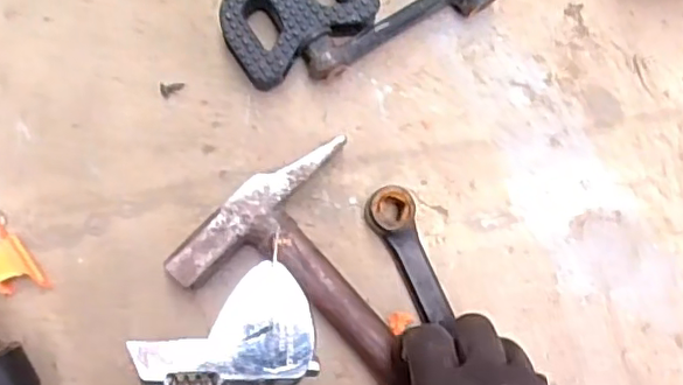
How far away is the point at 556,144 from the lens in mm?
420

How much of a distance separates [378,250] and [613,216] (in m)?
0.15

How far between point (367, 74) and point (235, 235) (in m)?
0.13

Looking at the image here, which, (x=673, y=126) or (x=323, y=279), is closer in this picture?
(x=323, y=279)

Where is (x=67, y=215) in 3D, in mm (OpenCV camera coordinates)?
(-158, 13, 403)

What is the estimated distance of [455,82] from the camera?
42.0cm

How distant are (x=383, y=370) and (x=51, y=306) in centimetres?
19.1

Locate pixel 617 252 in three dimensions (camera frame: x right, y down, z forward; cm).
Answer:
(17.2, 3.8, 41.7)

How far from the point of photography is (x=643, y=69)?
0.43 m

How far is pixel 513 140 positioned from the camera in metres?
0.42

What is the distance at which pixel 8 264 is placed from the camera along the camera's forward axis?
15.22 inches

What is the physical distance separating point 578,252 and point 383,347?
0.14 m

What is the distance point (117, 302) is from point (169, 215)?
57 mm

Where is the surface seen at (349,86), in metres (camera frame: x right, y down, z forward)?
(0.005, -0.065, 0.415)

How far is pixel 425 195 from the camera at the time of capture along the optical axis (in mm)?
413

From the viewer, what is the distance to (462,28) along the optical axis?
424 mm

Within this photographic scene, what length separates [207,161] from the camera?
1.332ft

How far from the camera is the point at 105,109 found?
40.7 centimetres

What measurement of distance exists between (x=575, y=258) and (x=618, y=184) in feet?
0.18
